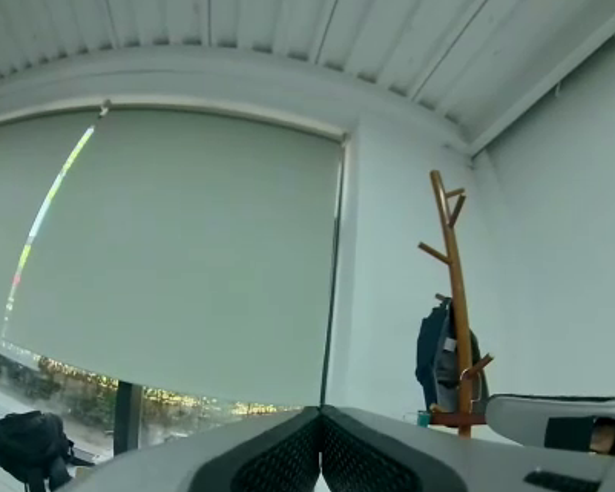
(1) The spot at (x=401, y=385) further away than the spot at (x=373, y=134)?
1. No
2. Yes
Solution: 1
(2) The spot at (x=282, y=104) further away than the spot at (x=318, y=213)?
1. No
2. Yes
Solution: 2
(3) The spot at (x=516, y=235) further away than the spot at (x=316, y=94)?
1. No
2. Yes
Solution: 1
